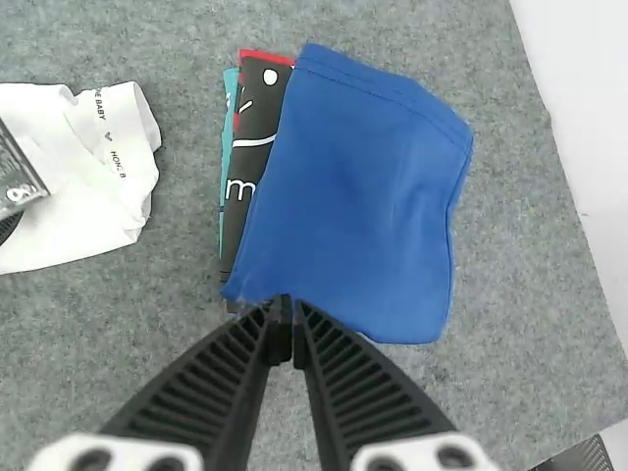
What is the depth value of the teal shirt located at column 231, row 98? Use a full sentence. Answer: In this image, the depth of the teal shirt located at column 231, row 98 is roughly 33.0cm.
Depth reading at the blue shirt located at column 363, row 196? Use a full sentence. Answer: In this image, the depth of the blue shirt located at column 363, row 196 is roughly 28.2cm.
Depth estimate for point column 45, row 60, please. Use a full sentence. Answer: The estimated depth of point column 45, row 60 from the camera is 30.7cm.
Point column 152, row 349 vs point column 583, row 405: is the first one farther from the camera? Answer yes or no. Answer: no
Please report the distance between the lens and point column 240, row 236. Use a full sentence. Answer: From where the picture was taken, point column 240, row 236 is about 28.7cm away.
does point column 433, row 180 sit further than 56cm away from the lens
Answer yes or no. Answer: no
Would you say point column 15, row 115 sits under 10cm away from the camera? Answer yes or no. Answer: no
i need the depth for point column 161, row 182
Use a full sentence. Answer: In this image, the depth of point column 161, row 182 is roughly 31.9cm.
